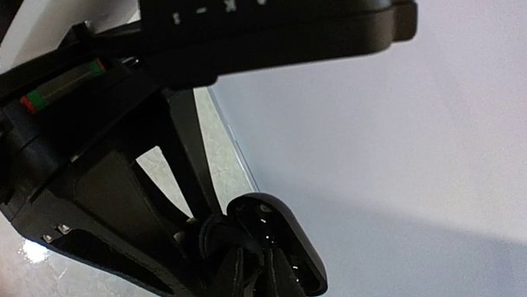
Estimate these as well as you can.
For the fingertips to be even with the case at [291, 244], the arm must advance 0.010 m.
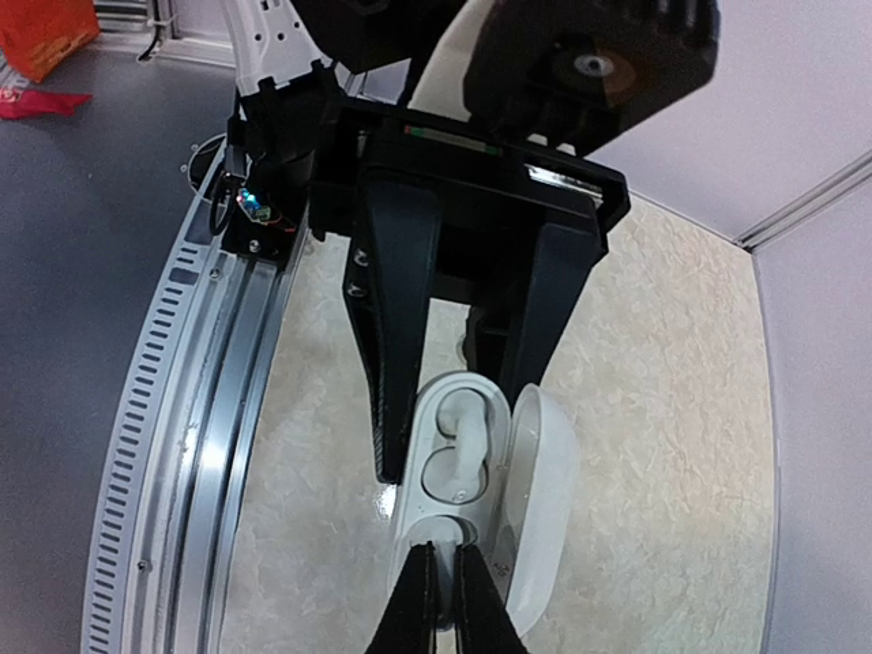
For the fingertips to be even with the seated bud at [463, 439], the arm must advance 0.021 m.
